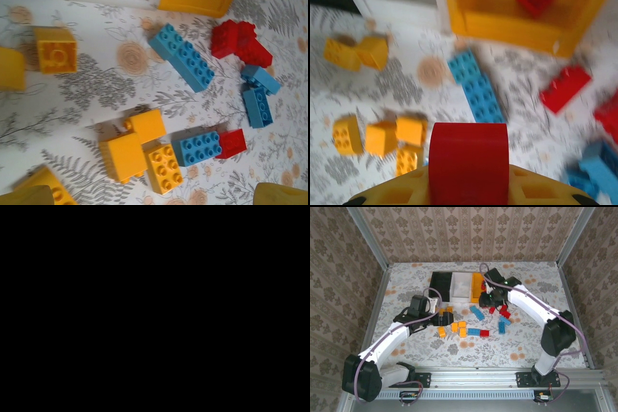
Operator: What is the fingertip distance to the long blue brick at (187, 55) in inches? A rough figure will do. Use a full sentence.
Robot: The long blue brick at (187, 55) lies roughly 8in from the fingertips.
